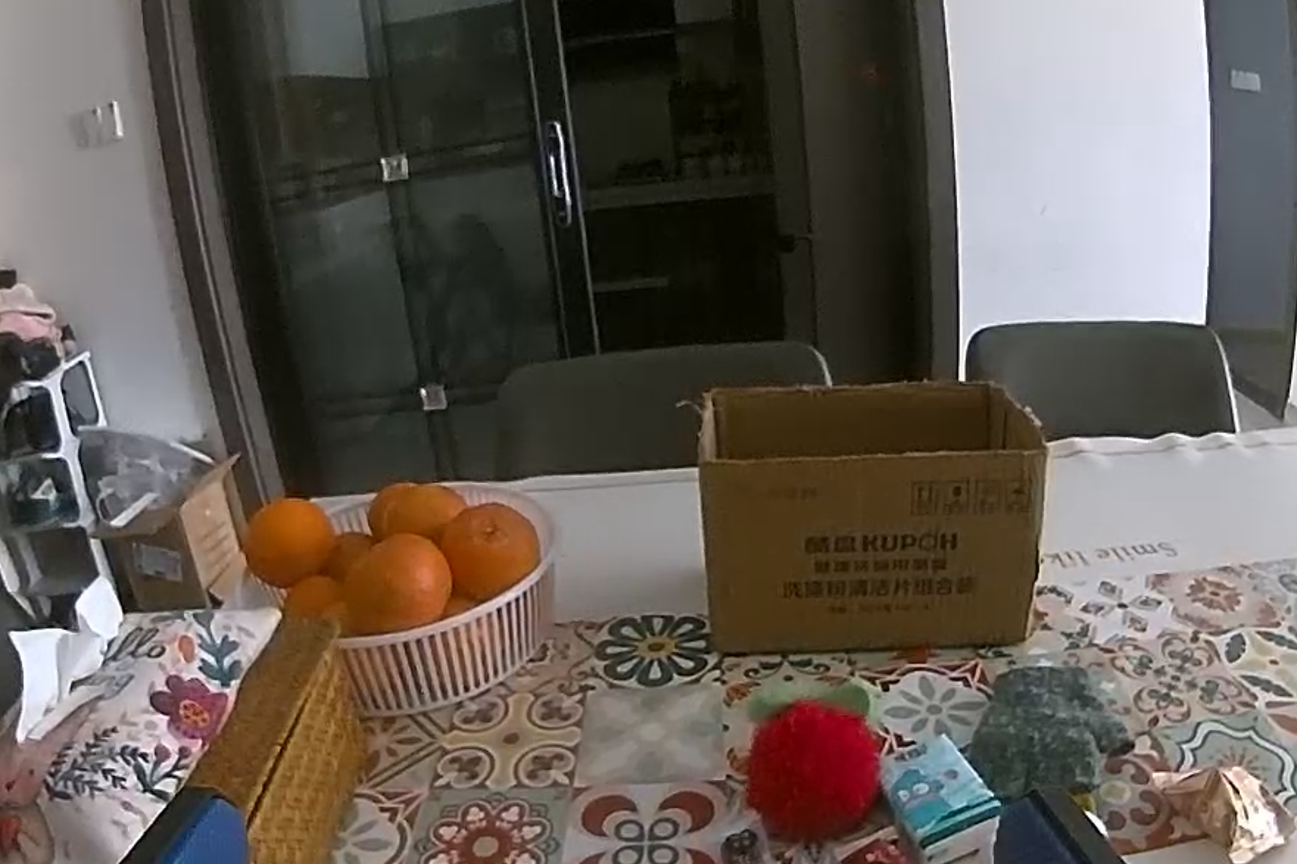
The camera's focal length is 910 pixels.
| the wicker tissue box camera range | 44.9 cm |
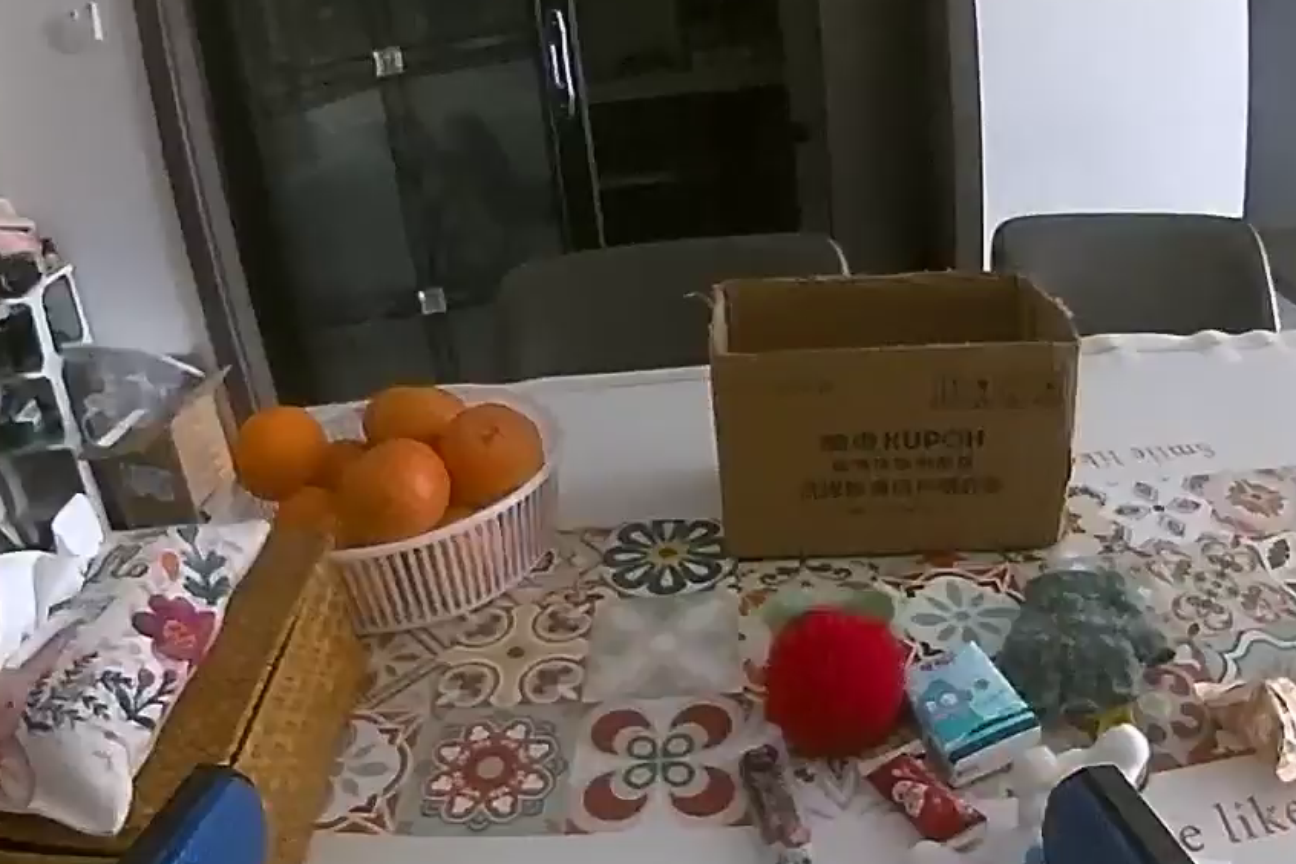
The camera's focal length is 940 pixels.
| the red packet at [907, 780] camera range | 42.9 cm |
